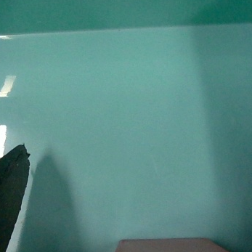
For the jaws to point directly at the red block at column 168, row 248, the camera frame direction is down.
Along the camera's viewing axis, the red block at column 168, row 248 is 92 mm out.
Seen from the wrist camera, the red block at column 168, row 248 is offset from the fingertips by 6 mm right.
